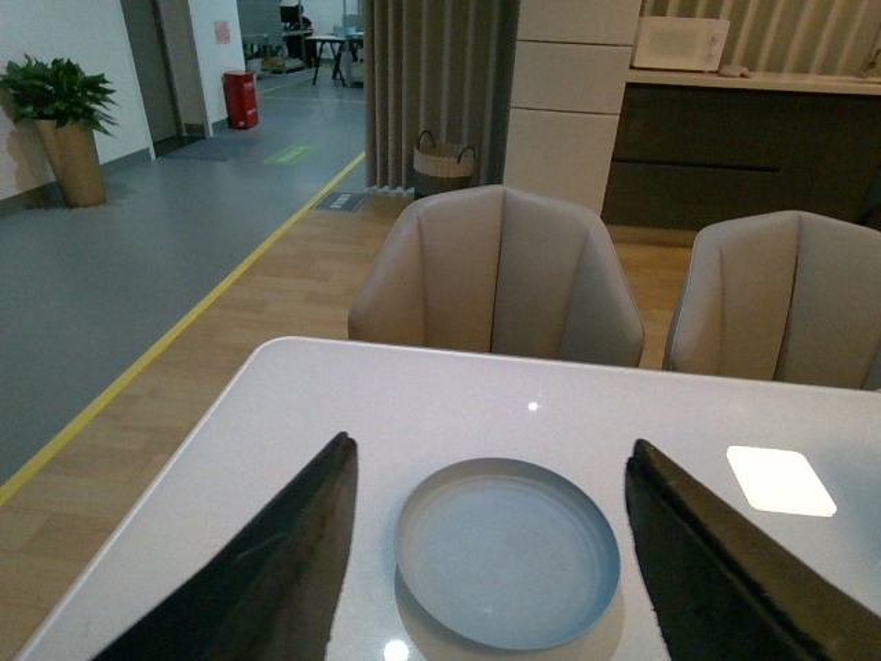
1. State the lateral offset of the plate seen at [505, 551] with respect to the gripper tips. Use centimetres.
Right: 5.2 centimetres
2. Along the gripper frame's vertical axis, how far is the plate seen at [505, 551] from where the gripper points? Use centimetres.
Down: 35.1 centimetres
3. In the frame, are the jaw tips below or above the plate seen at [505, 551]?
Above
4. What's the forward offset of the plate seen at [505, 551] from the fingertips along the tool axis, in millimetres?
260 millimetres
